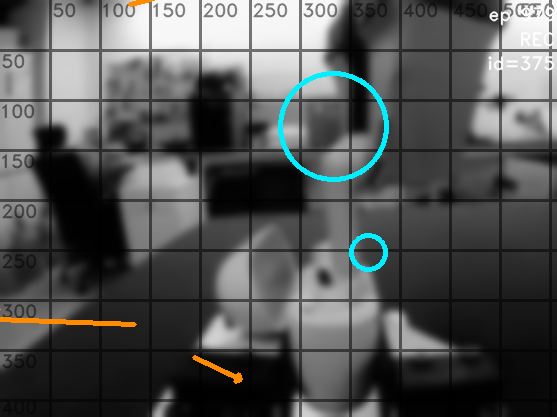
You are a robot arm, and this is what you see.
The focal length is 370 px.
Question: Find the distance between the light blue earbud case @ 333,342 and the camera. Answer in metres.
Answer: 0.09

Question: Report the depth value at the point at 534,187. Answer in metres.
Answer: 2.66

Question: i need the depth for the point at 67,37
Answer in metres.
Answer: 3.07

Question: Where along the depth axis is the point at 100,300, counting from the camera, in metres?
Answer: 0.37

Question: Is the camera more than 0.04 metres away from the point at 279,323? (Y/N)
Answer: Y.

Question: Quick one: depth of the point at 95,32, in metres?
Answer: 3.32

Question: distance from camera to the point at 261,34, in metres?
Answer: 2.96

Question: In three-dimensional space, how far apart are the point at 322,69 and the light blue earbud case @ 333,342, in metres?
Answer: 3.07

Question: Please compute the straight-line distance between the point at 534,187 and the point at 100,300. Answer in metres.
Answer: 3.34

